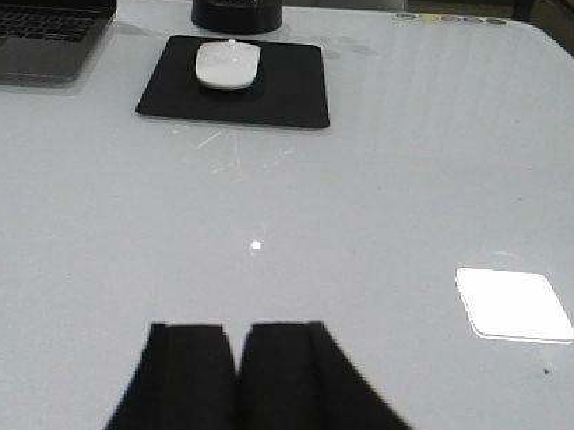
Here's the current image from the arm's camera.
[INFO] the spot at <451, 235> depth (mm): 456
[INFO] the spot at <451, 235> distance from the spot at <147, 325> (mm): 209
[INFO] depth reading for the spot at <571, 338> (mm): 384
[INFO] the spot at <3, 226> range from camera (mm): 412
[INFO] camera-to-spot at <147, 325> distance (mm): 356
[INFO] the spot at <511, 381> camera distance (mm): 351
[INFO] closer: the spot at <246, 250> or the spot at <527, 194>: spot at <246, 250>
